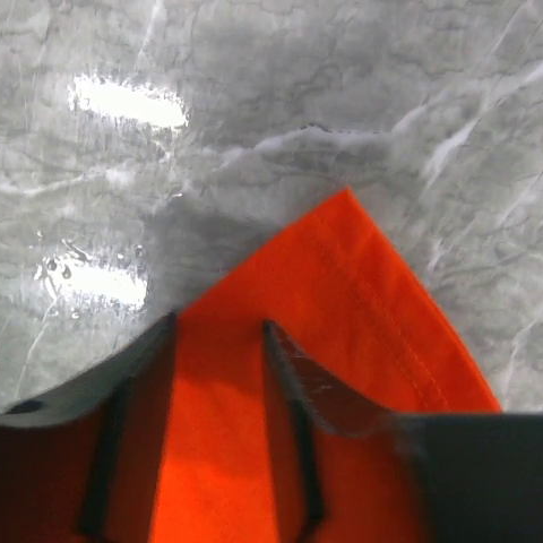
Relative to my fingers, the orange cloth at x=332, y=279 is on my right.
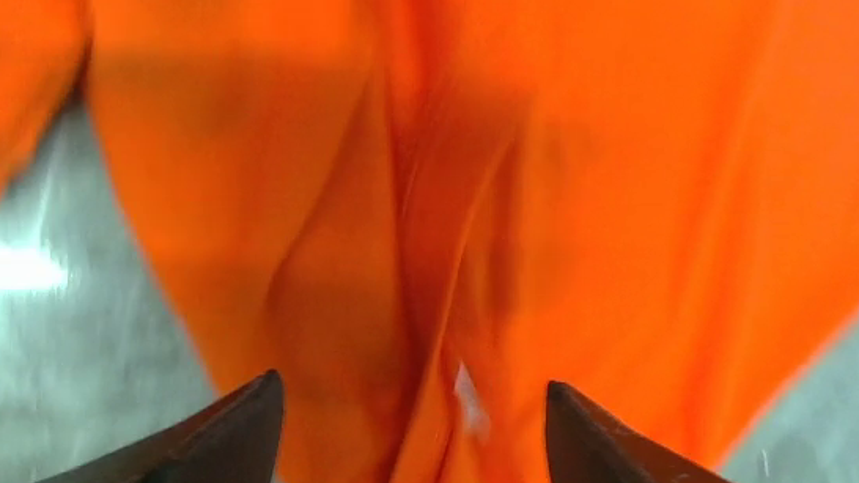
Relative to my fingers, the orange cloth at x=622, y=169 is on my right.
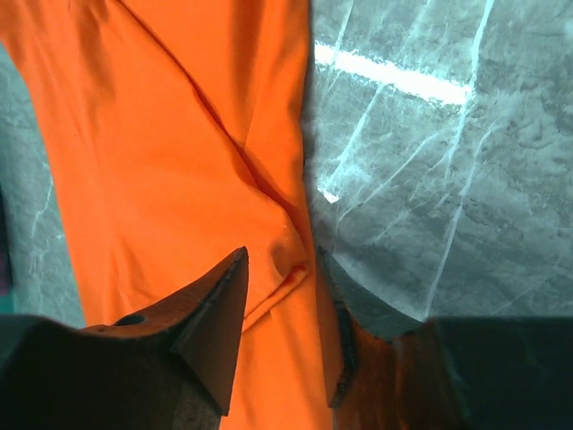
Relative to my fingers, the cloth at x=167, y=102 is on my left.
